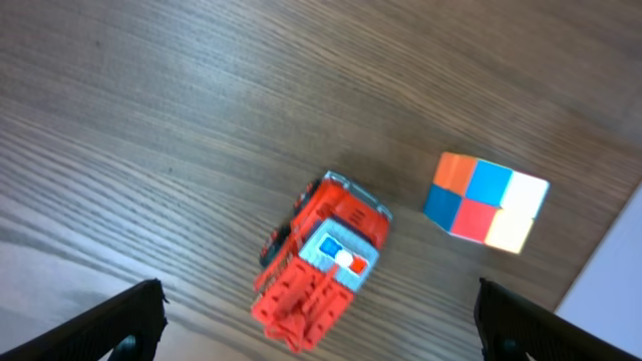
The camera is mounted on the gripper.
1. If you traced a finger across the picture starting from its right side, would it hit the multicoloured cube located at (485, 197) after the red truck?
no
2. Reading the camera's view from left to right, is the gripper reached before the multicoloured cube located at (485, 197)?
yes
3. Sorting the red truck and the multicoloured cube located at (485, 197) by pixel row counted from the top, largest first, which ends up first in the list: the multicoloured cube located at (485, 197) or the red truck?
the red truck
